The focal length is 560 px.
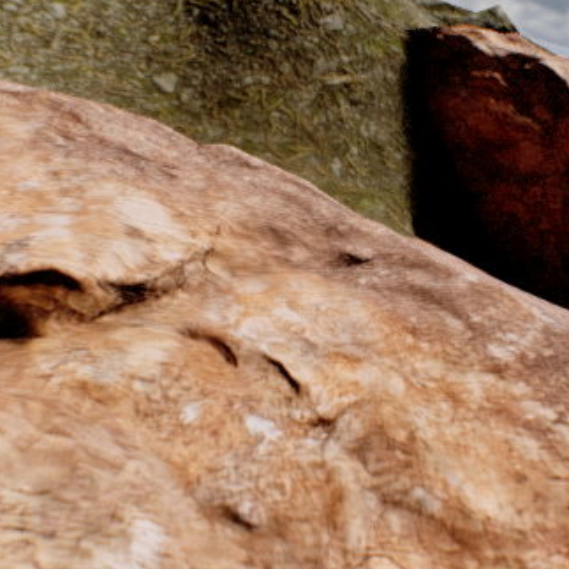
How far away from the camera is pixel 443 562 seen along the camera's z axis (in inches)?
453

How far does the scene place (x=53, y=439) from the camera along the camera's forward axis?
12572 millimetres

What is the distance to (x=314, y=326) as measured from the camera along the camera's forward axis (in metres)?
17.0

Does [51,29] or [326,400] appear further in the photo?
[51,29]

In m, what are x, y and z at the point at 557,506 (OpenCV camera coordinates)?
(6.14, 4.93, 12.43)

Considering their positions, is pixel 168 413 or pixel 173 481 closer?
pixel 173 481

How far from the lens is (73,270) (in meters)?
15.8

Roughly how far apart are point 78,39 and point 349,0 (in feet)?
52.0

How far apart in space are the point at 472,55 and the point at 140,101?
19025 mm

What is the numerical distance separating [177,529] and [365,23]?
30.7 m

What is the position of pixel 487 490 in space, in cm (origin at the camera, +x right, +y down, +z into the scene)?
(465, 463, 1278)

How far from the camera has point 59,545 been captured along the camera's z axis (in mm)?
10709

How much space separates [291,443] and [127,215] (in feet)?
30.2

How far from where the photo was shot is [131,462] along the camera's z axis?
12738 mm

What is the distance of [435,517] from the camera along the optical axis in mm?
12371

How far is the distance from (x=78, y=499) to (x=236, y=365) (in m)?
5.06

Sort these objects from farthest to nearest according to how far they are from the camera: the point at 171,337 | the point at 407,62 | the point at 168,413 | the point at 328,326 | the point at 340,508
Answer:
the point at 407,62 → the point at 328,326 → the point at 171,337 → the point at 168,413 → the point at 340,508

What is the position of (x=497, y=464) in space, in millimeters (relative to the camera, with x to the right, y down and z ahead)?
(5111, 4226, 13295)

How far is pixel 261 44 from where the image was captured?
100 feet

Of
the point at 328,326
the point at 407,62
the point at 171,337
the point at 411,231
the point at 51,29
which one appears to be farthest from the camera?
the point at 407,62

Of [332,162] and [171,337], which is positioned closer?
[171,337]

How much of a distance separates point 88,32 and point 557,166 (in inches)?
1004

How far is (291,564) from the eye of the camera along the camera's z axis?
11444mm
